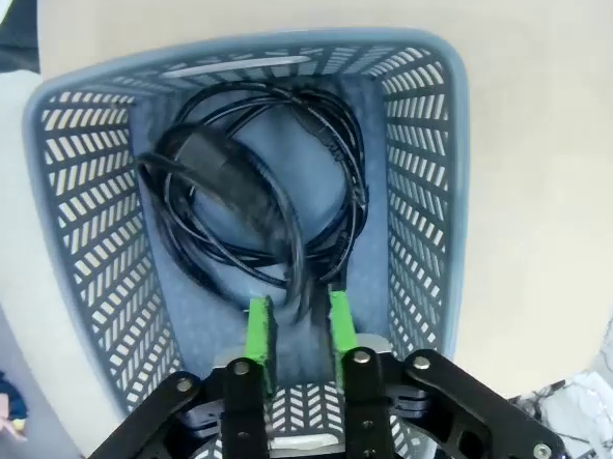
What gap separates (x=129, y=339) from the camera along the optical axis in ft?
0.819

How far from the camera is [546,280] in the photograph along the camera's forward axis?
0.342m

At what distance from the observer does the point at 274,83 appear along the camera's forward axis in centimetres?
26.1

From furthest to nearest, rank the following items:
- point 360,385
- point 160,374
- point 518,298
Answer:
1. point 518,298
2. point 160,374
3. point 360,385

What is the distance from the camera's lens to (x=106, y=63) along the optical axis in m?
0.146

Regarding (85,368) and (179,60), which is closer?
(179,60)

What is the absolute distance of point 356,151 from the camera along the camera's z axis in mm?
279

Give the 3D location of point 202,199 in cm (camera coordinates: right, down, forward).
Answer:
(-8.4, -2.4, 29.6)

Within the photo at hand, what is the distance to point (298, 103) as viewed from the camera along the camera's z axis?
0.860ft

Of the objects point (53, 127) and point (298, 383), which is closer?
point (53, 127)

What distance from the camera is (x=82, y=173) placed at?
0.670ft

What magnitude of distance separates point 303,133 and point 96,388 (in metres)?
1.791

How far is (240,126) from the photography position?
275 millimetres

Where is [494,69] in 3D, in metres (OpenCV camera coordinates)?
(0.158, -0.134, 0.270)

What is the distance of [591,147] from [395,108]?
229mm

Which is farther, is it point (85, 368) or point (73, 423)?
point (73, 423)

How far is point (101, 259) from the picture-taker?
22.4 cm

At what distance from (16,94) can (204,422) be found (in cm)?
151.5

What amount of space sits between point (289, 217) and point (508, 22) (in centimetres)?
25.3

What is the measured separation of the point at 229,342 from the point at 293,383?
0.079m

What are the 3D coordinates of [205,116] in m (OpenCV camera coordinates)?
(-0.076, -0.086, 0.270)

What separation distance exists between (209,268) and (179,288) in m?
0.036

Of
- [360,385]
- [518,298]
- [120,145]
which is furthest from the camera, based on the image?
[518,298]
